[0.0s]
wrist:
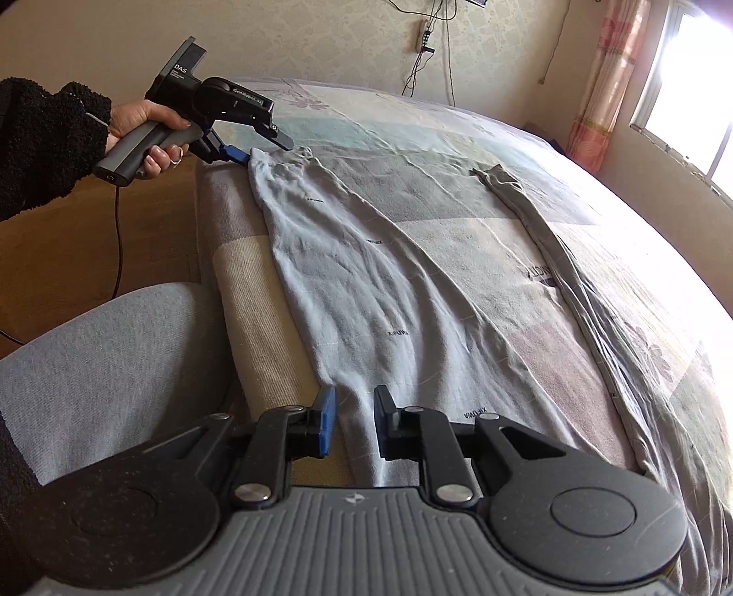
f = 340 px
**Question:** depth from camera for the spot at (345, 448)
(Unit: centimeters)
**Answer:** 19 centimeters

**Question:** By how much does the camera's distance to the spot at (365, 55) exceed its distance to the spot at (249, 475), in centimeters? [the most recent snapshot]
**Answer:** 133 centimeters

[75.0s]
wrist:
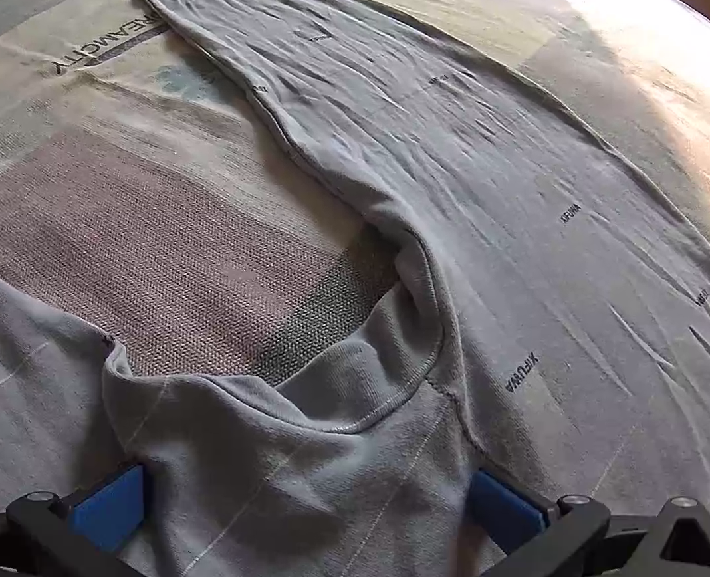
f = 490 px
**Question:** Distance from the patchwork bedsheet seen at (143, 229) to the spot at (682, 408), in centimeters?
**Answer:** 24 centimeters

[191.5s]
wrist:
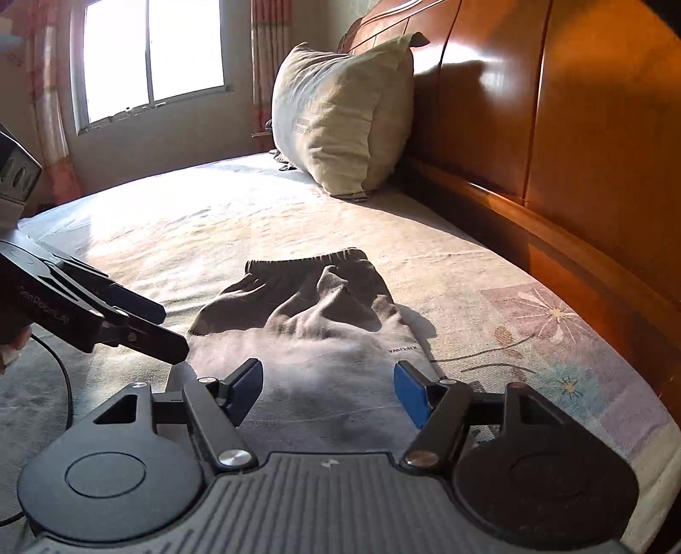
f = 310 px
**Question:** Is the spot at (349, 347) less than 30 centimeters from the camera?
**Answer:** yep

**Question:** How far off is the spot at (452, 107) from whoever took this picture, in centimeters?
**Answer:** 45 centimeters

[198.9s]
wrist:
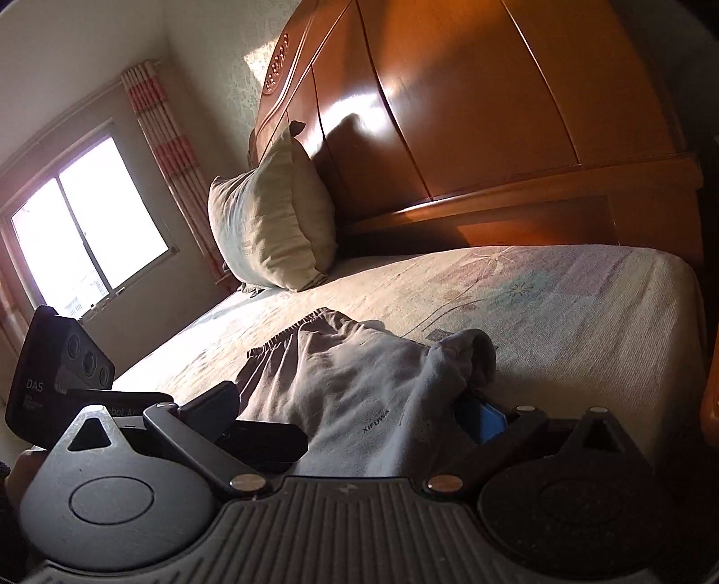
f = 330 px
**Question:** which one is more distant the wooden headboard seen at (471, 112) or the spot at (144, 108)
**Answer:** the spot at (144, 108)

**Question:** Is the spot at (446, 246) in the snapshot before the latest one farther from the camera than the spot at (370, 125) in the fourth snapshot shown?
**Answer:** nope

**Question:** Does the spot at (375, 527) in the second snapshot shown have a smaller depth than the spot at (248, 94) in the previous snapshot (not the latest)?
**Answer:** yep

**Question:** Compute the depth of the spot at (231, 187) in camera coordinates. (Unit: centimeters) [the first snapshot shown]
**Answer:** 37 centimeters

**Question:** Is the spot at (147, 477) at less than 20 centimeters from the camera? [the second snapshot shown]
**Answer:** yep

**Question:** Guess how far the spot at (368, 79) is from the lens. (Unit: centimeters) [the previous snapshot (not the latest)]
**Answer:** 48 centimeters

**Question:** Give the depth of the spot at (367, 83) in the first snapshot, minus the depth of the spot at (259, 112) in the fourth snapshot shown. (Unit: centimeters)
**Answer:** 39 centimeters

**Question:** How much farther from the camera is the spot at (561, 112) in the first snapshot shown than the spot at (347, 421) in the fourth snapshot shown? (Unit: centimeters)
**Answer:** 176 centimeters

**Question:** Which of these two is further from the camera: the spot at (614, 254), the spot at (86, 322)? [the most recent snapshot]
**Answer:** the spot at (86, 322)

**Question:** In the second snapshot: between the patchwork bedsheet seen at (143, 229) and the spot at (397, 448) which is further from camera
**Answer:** the patchwork bedsheet seen at (143, 229)

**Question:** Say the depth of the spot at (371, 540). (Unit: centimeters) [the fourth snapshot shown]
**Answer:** 4 centimeters

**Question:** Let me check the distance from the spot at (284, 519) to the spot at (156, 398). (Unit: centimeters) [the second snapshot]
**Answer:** 5 centimeters

